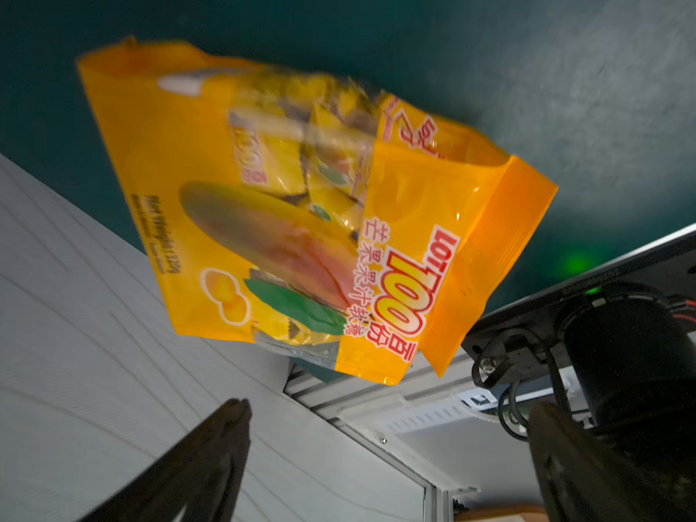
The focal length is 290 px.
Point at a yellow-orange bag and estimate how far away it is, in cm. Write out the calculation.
Pixel: (335, 218)
Edges: (115, 170), (510, 267)
Apparent size = sqrt((510 - 115)**2 + (267 - 170)**2) = 407 px
Actual size ~ 16.8 cm
Depth = focal length * actual size / apparent size = 290 * 16.8 / 407 = 12.0 cm
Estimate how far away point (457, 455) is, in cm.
37.1
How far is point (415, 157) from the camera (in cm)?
10.9
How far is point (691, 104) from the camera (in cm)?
13.2
